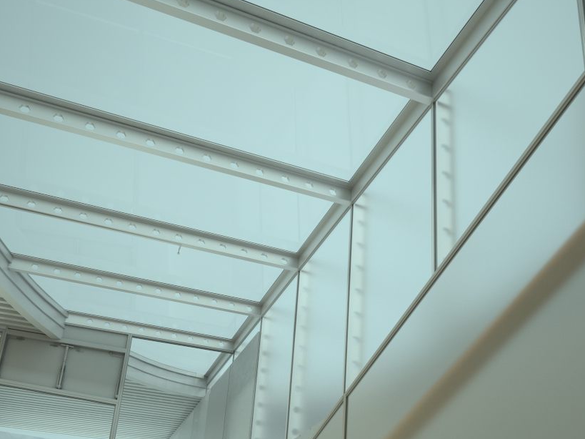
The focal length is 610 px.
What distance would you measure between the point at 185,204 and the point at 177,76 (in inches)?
79.2

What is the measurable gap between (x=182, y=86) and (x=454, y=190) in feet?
9.35

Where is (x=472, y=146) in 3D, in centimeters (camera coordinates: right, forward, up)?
(145, 529, 56)

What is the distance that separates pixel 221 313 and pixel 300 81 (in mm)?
5275

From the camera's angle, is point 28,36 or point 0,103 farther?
point 0,103

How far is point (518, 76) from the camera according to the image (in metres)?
4.97

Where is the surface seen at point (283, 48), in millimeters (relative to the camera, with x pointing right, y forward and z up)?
(-72, 5836, 1356)

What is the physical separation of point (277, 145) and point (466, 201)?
2.66 m

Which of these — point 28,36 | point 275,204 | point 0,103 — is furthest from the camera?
point 275,204

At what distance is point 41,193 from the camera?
7.99m

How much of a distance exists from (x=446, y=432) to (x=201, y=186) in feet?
21.1

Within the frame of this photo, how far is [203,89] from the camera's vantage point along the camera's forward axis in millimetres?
6552

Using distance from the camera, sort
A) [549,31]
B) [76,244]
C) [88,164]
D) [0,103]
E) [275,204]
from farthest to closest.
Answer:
1. [76,244]
2. [275,204]
3. [88,164]
4. [0,103]
5. [549,31]

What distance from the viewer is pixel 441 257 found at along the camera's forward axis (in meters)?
5.16

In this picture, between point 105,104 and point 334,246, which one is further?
point 334,246

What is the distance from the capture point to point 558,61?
4549 mm

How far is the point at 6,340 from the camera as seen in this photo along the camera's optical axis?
10236 millimetres

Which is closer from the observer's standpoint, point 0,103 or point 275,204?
point 0,103

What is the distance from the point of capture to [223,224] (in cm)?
843

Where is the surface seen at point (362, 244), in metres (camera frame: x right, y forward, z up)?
(0.77, 6.92, -0.27)

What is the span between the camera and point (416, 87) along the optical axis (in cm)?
627

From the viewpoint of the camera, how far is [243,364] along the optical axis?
10.5 meters

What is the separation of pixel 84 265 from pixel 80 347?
199 centimetres
